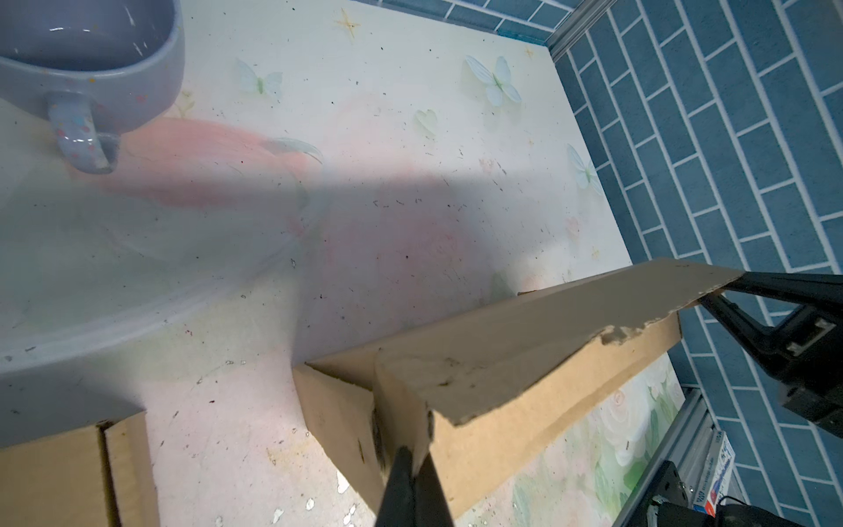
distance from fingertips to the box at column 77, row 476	7 in
